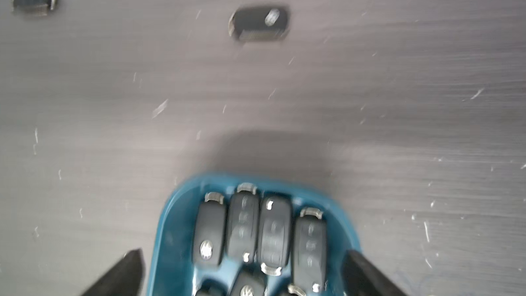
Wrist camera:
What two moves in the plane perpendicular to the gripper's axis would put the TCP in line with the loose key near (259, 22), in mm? To line the gripper up with the loose key near (259, 22) in its own frame, it should move 9 mm right and 81 mm up.
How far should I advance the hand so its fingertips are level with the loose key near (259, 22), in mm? Still 218 mm.
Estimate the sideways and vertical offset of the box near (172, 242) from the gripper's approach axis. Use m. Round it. To center the box near (172, 242) on the tool axis, the gripper moves 0.07 m left and 0.08 m down.
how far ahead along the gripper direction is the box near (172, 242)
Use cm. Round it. Still 7 cm.
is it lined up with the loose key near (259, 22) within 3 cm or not No
